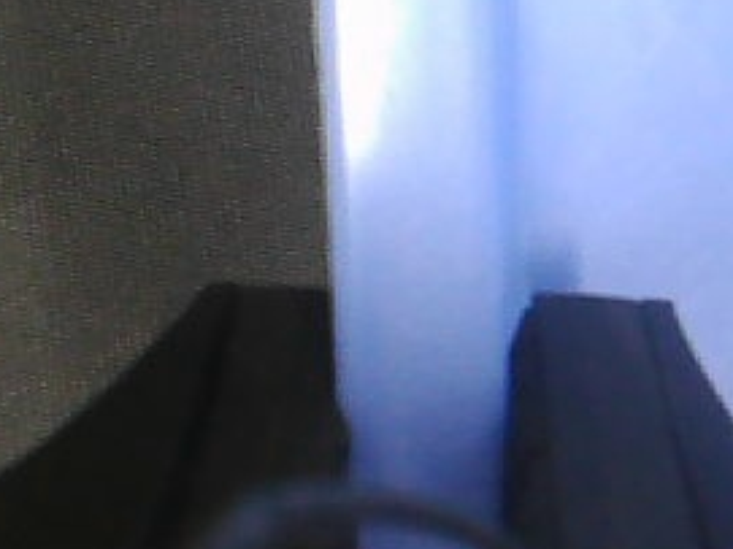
[INFO] depth of the surface at (550, 139): 15 centimetres.
[INFO] proximity winner the surface at (461, 390) vs the surface at (160, 36): The surface at (461, 390).
[INFO] viewer distance to the surface at (263, 98): 33 centimetres.
[INFO] lens-to-surface at (444, 139) distance: 11 centimetres.
[INFO] the surface at (628, 534) camera depth: 8 centimetres.
